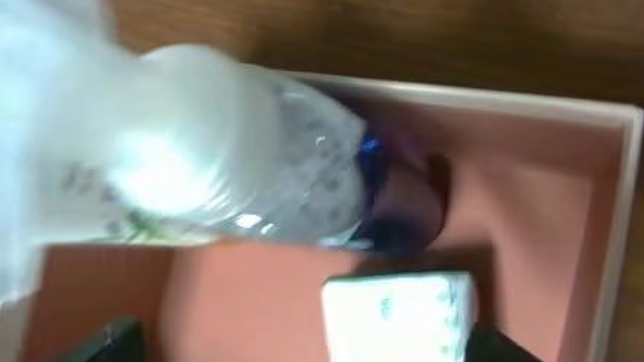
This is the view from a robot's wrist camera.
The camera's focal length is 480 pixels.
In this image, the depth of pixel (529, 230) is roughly 19 centimeters.
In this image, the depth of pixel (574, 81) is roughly 19 centimeters.
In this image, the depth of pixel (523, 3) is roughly 20 centimeters.
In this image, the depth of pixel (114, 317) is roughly 22 centimeters.
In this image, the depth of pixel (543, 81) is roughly 19 centimeters.
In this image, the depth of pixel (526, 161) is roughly 18 centimeters.
